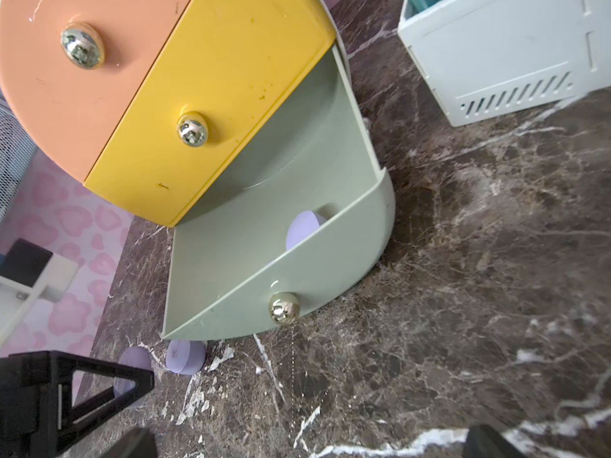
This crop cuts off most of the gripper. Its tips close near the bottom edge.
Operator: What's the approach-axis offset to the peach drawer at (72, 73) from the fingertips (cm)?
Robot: 17.1 cm.
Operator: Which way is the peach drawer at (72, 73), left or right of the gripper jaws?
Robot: Left.
